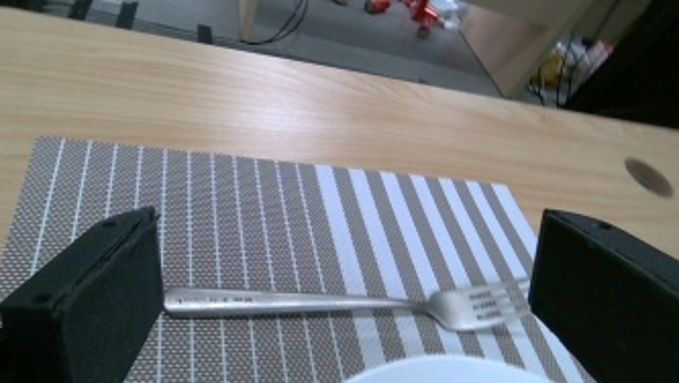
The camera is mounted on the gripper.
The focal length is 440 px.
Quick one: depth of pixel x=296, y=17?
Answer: 183.1 centimeters
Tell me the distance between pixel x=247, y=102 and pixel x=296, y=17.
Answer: 167.3 centimeters
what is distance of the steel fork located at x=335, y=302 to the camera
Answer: 21.0 centimeters
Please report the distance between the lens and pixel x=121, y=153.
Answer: 23.1 centimeters
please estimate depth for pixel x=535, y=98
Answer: 205.6 centimeters
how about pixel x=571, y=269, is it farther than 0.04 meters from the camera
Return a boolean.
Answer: true
